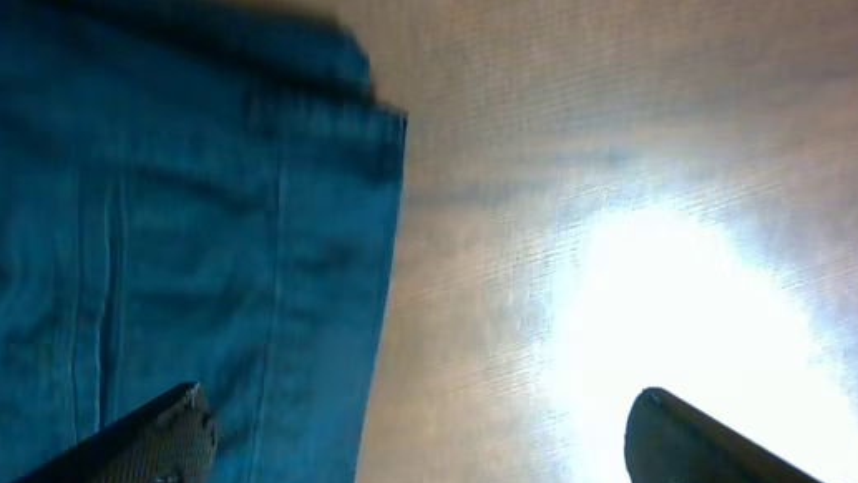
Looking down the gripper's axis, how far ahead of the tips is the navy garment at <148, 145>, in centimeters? For the fingertips to be even with the navy garment at <148, 145>, the arm must advance 12.2 centimeters.
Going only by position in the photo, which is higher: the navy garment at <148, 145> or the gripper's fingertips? In the photo, the navy garment at <148, 145> appears higher than the gripper's fingertips.
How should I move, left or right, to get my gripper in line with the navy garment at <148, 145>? Aligning the TCP with the navy garment at <148, 145> requires a shift to the left.
